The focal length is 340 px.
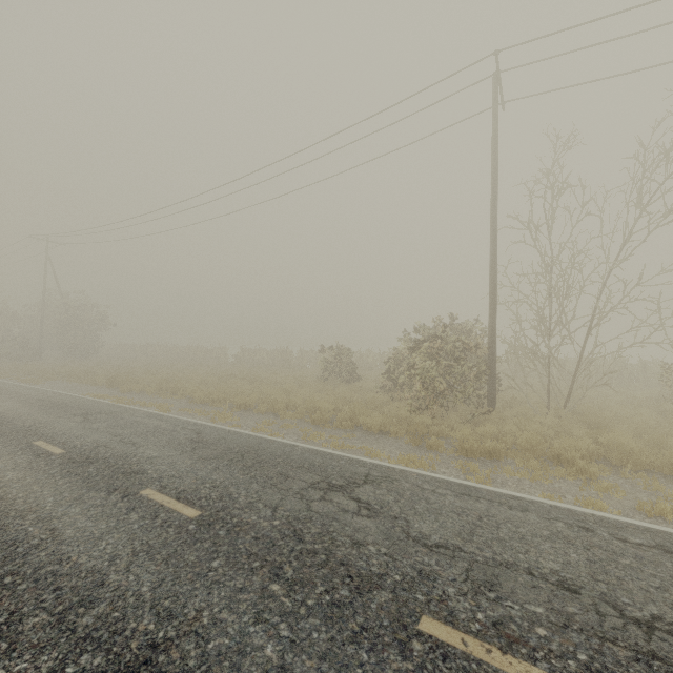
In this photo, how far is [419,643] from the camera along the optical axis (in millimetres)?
3041

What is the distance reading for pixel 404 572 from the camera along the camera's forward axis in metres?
3.93

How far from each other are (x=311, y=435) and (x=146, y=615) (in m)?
6.18

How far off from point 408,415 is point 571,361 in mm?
15997

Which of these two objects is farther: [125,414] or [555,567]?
[125,414]

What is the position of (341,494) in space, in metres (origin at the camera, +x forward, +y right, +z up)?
(5.83, 0.08, -2.74)

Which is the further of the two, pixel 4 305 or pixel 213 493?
pixel 4 305

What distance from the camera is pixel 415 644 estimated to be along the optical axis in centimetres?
303

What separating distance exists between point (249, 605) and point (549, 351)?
11525 mm

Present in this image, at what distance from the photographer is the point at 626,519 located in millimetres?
5203

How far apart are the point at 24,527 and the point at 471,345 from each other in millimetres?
10797

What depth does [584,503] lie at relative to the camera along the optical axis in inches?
233

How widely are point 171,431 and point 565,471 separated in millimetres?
9800

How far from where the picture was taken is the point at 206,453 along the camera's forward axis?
7.77 metres

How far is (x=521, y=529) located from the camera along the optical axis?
4.84 meters

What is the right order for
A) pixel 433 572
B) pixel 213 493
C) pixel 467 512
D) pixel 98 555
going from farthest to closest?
pixel 213 493 → pixel 467 512 → pixel 98 555 → pixel 433 572

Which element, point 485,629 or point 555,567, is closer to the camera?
point 485,629

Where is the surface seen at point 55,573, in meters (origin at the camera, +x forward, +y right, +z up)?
(3.96, -3.31, -2.79)

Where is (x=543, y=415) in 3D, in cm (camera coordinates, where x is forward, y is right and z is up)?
(1109, 681, -262)

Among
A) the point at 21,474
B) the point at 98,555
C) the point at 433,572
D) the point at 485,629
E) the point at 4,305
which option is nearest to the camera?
the point at 485,629

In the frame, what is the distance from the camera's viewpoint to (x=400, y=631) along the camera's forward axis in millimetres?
3156

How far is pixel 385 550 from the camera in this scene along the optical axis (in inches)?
170

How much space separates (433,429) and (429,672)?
23.8ft
